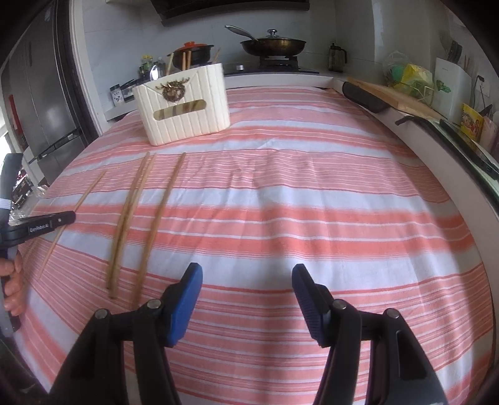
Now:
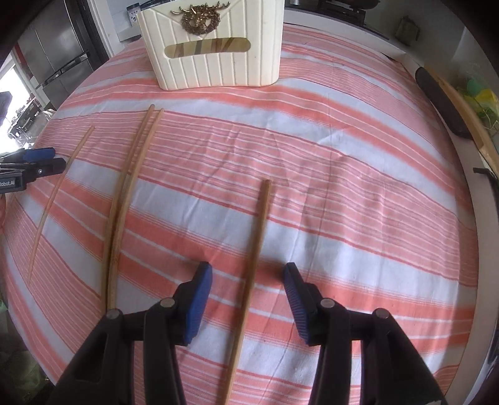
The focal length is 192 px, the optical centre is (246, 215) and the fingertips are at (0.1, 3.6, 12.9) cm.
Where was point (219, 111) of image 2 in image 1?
[193, 149]
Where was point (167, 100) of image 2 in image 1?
[158, 150]
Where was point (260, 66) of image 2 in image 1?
[215, 117]
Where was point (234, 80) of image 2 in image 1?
[200, 131]
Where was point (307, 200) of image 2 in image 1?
[254, 174]
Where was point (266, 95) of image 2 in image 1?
[222, 135]
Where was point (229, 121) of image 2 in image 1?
[200, 152]
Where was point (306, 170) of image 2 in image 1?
[251, 162]
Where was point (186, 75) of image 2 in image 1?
[169, 131]
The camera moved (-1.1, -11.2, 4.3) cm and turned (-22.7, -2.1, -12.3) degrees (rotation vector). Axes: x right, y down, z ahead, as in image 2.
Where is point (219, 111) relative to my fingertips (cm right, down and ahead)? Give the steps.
In image 1: (193, 149)
Lens distortion: noticeable, but triangulation still works here
Without the rotation = (193, 149) rotated by (22.7, 2.1, 12.3) degrees = (216, 33)
Shift in y = 33 − 111 = -78 px
Pixels from centre = 33 − 215 = -182 px
Depth = (focal length × move down − pixels from centre × move ahead) ÷ shift = (192 × (-11.2) − (-182) × 4.3) ÷ (-78) = (-2150.4 − (-782.6)) ÷ (-78) = -1367.8 ÷ (-78) = 17.5 cm
Right of the camera ≈ -2.8 cm
Down from the camera ≈ -10.6 cm
Offset = (right, down, depth) − fingertips = (-2.8, -10.6, 17.5) − (0.1, 3.6, 12.9) = (-2.9, -14.2, 4.6) cm
Between the fingers? no
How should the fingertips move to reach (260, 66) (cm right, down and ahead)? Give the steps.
In image 1: (215, 117)
Lens distortion: too large to triangulate
Depth ≈ 16.4 cm
Right of the camera ≈ 1.6 cm
Down from the camera ≈ -16.4 cm
Offset = (right, down, depth) − fingertips = (1.6, -16.4, 16.4) − (0.1, 3.6, 12.9) = (1.5, -20.0, 3.5) cm
Between the fingers? no
